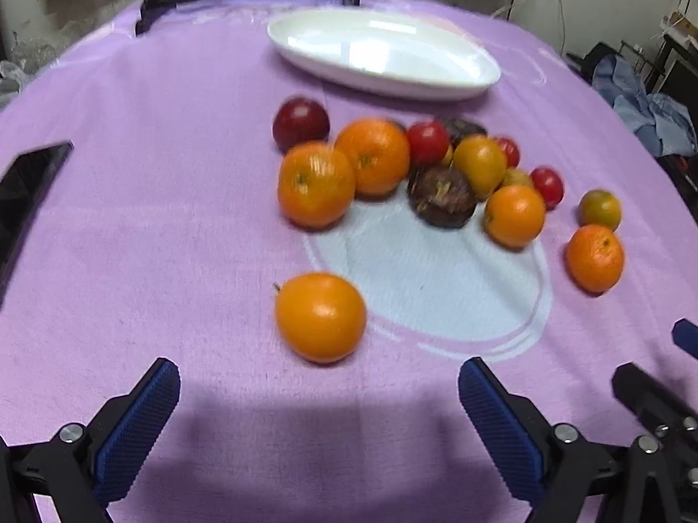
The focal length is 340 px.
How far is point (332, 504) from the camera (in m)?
0.101
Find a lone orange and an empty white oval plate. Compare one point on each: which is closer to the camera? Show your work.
Lone orange: at (320, 317), depth ≈ 11.6 cm
Empty white oval plate: at (434, 80), depth ≈ 22.0 cm
Depths: 11.6 < 22.0
Closer: lone orange
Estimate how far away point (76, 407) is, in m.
0.110
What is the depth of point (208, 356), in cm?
13.1
